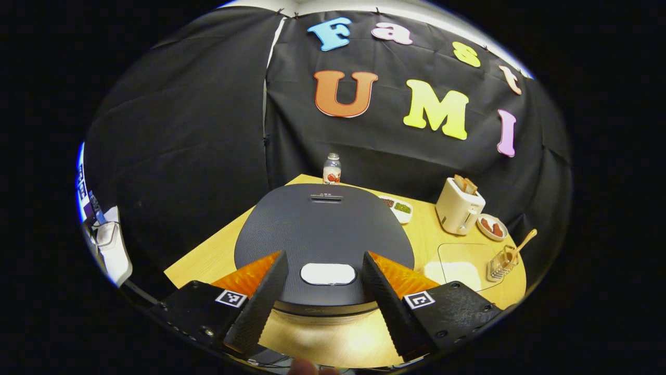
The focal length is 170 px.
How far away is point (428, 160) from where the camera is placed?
71.4cm

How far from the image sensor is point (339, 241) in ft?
0.599

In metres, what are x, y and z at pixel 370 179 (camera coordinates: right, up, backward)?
(0.192, 0.058, -0.827)

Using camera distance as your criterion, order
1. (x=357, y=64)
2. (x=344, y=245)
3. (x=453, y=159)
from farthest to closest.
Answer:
(x=453, y=159) → (x=357, y=64) → (x=344, y=245)

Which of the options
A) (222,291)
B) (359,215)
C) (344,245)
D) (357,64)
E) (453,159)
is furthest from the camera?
(453,159)

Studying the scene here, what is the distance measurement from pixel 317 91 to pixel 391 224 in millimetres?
802

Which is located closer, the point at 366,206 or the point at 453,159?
the point at 366,206

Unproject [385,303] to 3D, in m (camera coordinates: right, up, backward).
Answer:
(0.034, -0.084, -0.079)

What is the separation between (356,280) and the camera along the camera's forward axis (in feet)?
0.443

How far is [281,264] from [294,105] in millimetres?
865

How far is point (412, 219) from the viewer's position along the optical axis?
0.554 meters

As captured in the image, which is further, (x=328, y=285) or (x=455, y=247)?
(x=455, y=247)

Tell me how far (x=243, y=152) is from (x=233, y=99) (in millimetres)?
327

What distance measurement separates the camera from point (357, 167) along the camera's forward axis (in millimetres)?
819

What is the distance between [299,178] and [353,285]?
2.269 feet

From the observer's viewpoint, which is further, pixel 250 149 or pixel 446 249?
pixel 250 149

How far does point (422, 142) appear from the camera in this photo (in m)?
0.693

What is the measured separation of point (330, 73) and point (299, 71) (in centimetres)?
17.5

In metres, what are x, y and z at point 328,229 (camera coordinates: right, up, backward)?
(-0.005, -0.057, -0.200)

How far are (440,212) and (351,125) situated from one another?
596 mm

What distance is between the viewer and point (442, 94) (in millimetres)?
550

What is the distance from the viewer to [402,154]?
74.0 cm

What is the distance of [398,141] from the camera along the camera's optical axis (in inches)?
28.44
